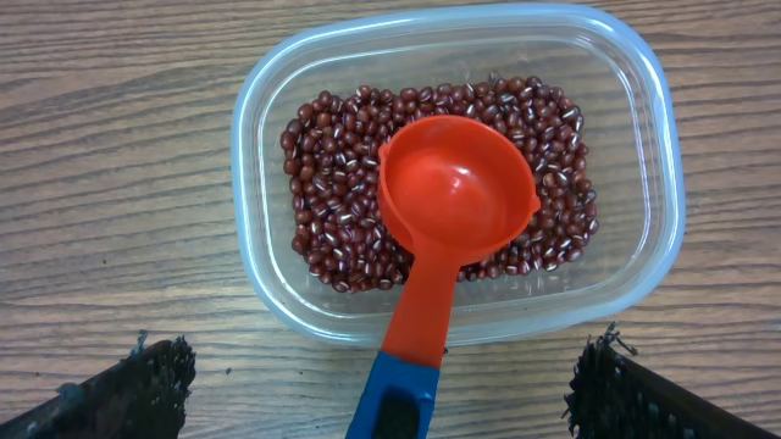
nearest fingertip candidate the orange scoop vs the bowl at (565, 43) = the orange scoop
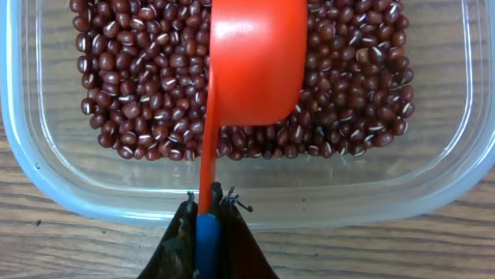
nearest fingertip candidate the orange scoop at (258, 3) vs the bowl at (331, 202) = the orange scoop
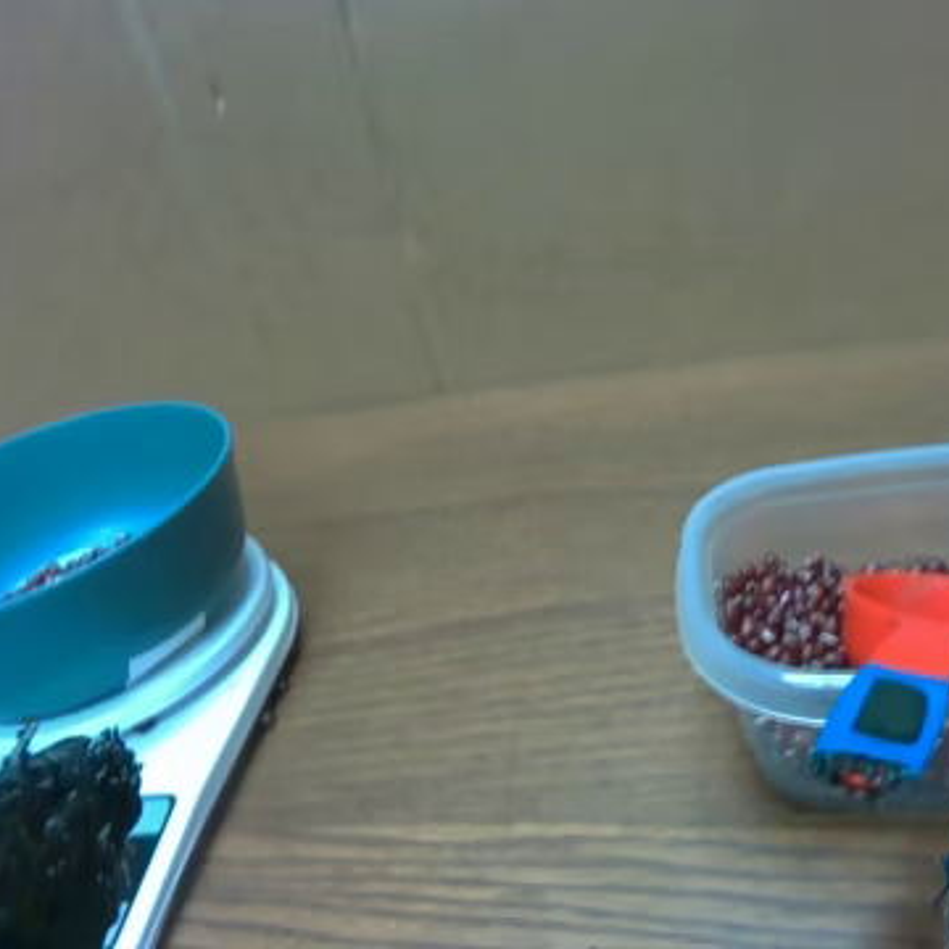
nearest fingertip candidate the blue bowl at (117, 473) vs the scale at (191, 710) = the scale
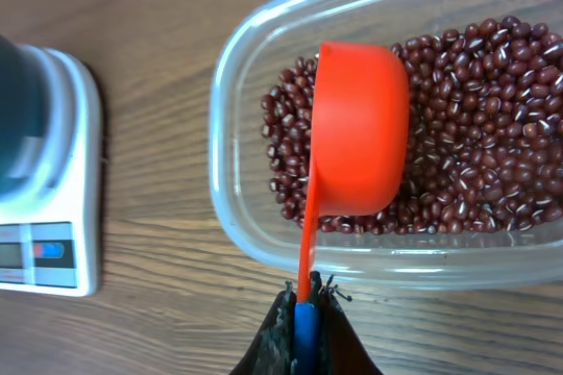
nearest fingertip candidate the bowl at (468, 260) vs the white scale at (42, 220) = the bowl
